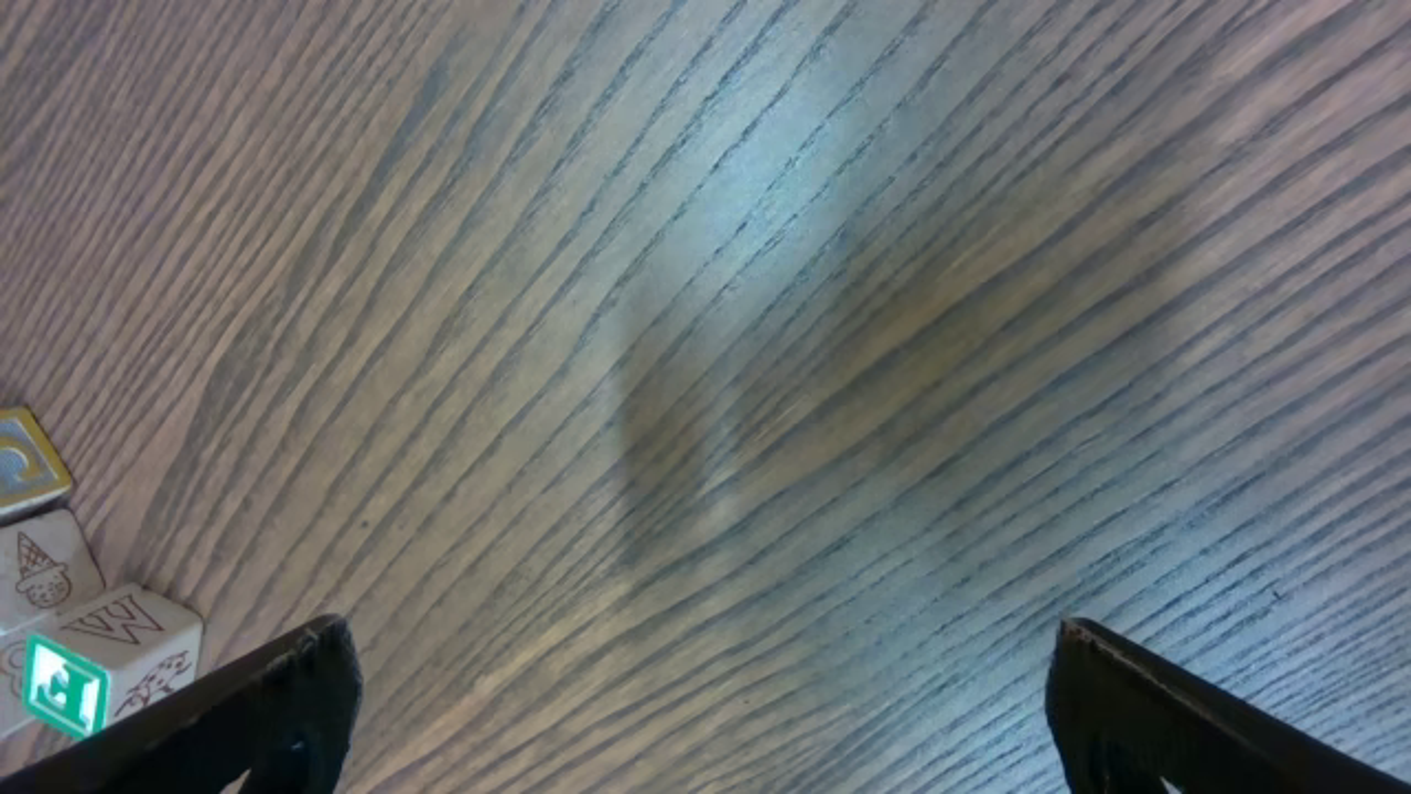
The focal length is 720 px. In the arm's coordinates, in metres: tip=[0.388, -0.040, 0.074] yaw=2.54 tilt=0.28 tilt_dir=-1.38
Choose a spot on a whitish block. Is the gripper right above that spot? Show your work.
Whitish block: at (51, 581)
Spot straight below the gripper: (770, 459)
Error right in the picture ≈ -0.226 m
Error up in the picture ≈ -0.056 m
Picture right, in the arm's axes = (cos(yaw), sin(yaw)) = (cos(2.54), sin(2.54)) = (-0.824, 0.566)
Picture up, in the arm's axes = (-sin(yaw), cos(yaw)) = (-0.566, -0.824)
Move = error right × picture right + error up × picture up = -0.226 × (-0.824, 0.566) + (-0.056) × (-0.566, -0.824) = (0.218, -0.082) m
Target = tip + move = (0.388, -0.040) + (0.218, -0.082) = (0.606, -0.122) m
Distance to move = √(0.218² + (-0.082)²) = 0.233 m
Lined up (within 0.02 m)? 0.233 ≥ 0.02, so no
